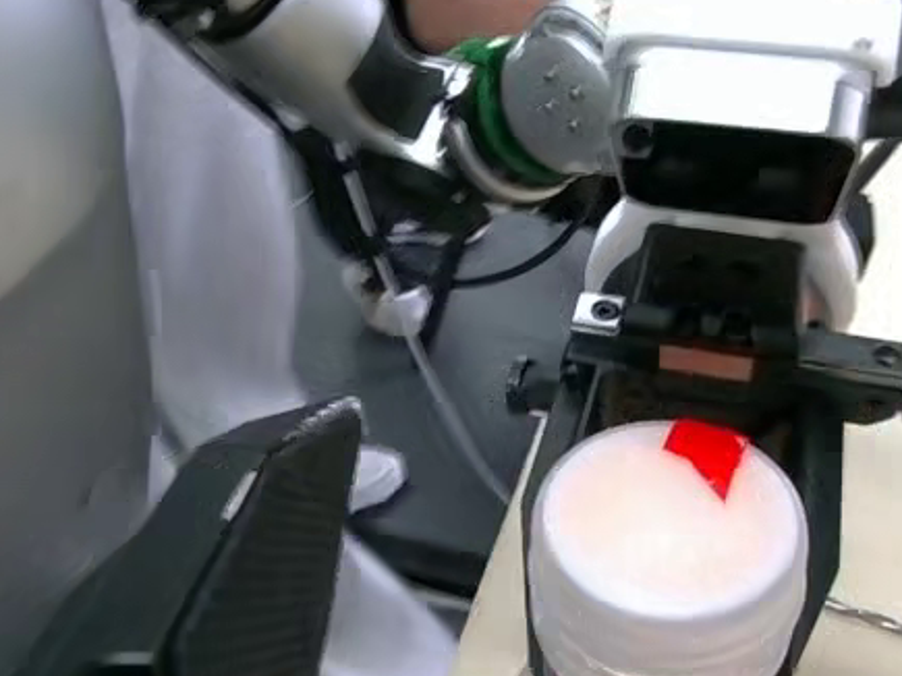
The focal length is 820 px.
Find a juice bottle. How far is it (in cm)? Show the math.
Pixel: (664, 565)
Endpoints: (537, 636), (777, 667)
Size in the image = sqrt((777 - 537)^2 + (667 - 636)^2) = 242 px
True size ≈ 3.0 cm
Depth = focal length * true size / size in the image = 820 * 3.0 / 242 = 10.2 cm
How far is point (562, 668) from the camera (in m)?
0.102
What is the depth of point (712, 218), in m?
0.166
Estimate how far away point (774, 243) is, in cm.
16.5
